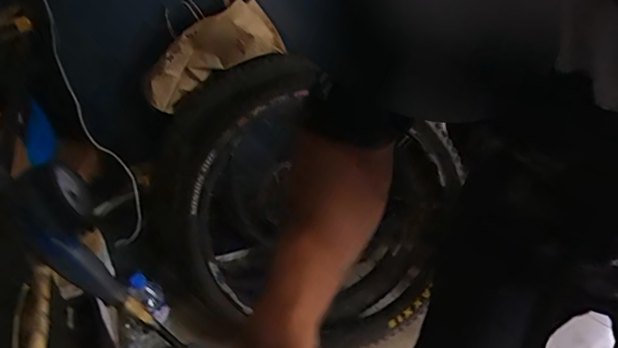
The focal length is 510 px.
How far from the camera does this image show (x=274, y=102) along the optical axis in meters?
1.13

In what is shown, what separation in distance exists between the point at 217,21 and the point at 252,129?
24.1cm

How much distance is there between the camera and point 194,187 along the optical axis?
1.12 meters

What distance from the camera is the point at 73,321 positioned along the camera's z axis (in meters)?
0.66

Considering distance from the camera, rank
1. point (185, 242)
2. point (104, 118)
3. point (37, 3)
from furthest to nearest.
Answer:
point (185, 242), point (104, 118), point (37, 3)

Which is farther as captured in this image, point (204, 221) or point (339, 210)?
point (204, 221)

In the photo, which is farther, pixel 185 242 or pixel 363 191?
pixel 185 242

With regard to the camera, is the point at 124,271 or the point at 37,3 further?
the point at 124,271

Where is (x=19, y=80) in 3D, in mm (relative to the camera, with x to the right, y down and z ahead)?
(-404, -131, 703)

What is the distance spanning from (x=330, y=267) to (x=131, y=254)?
840 mm

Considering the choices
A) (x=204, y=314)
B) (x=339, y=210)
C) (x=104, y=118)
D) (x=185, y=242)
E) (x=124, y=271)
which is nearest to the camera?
(x=339, y=210)

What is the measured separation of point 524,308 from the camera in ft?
1.82

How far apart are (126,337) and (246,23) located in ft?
2.60

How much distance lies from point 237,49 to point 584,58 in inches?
35.55

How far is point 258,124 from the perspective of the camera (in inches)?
45.10

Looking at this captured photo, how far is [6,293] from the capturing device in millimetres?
461

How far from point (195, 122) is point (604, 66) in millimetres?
992

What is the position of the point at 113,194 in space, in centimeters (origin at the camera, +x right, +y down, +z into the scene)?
(-48.0, 5.2, 123.9)

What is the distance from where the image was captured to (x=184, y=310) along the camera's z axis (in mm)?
1348

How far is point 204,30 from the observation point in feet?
3.40

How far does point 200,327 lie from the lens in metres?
1.41

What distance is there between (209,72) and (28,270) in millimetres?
735

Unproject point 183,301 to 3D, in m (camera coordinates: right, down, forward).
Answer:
(-0.333, 0.338, 1.336)
